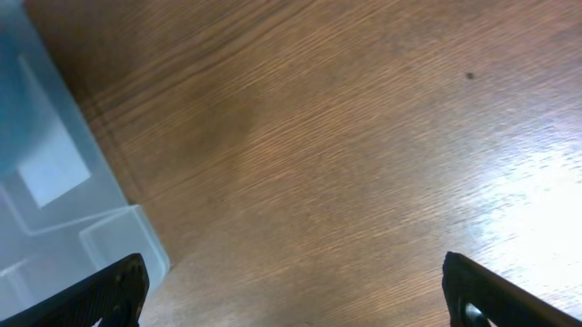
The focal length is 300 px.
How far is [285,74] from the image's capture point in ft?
0.756

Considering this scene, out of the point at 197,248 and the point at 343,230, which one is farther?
the point at 197,248

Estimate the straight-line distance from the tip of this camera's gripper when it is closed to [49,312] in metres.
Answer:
0.060

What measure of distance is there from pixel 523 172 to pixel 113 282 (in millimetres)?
255

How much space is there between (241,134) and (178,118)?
0.057 meters

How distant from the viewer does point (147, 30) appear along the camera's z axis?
24.5 centimetres

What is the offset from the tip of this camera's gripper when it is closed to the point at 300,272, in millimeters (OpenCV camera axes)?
(11, 59, 158)

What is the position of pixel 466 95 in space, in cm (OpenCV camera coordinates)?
(12.8, -4.8, 21.0)

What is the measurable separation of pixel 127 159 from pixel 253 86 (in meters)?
0.134

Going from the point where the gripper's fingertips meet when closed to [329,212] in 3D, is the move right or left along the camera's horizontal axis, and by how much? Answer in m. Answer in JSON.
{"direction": "right", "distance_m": 0.034}

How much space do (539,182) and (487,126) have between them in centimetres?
5.5

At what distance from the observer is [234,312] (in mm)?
271

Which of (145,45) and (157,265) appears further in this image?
(157,265)

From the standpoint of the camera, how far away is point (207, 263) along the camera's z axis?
26.8 centimetres

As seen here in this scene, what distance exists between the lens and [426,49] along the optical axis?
210mm

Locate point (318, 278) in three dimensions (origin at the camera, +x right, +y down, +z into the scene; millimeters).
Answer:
(26, 99, 251)

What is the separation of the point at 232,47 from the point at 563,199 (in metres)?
0.270

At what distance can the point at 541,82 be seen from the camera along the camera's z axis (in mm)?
201

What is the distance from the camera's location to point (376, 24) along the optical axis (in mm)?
213

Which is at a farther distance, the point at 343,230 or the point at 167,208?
the point at 167,208

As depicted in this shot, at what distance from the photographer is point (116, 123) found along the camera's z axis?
263 mm

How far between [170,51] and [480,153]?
0.838 ft

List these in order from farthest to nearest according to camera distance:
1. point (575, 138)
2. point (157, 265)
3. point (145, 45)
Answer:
point (157, 265)
point (145, 45)
point (575, 138)

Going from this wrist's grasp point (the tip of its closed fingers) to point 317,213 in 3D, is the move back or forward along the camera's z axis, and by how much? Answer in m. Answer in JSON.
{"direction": "forward", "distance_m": 0.148}

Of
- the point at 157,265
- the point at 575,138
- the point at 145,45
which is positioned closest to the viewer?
the point at 575,138

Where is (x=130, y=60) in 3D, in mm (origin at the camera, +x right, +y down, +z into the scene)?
(-136, -88, 251)

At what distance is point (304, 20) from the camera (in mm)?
222
